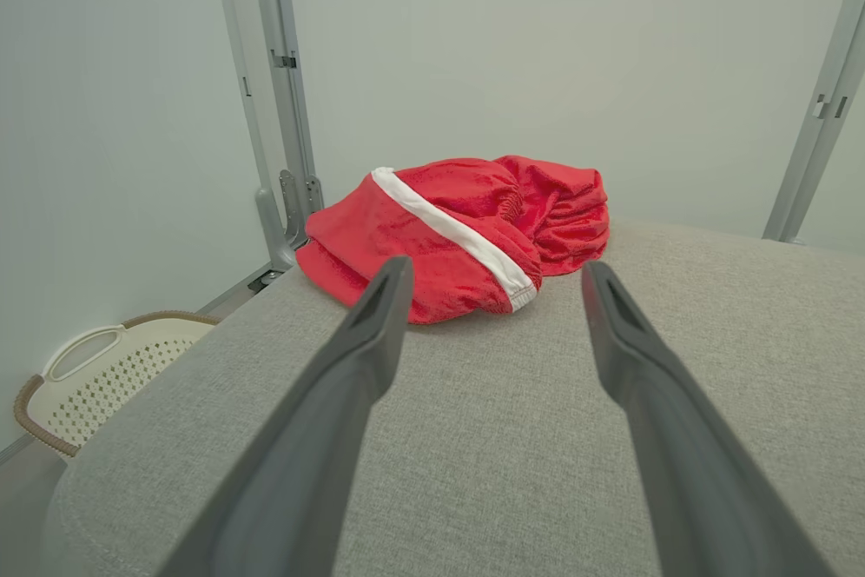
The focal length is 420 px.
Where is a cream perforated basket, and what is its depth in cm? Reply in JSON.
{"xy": [102, 377], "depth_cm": 57.8}
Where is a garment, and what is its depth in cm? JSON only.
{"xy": [458, 234], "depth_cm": 30.5}
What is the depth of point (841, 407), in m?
0.252
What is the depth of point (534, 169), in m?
0.398
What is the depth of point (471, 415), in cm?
25.0
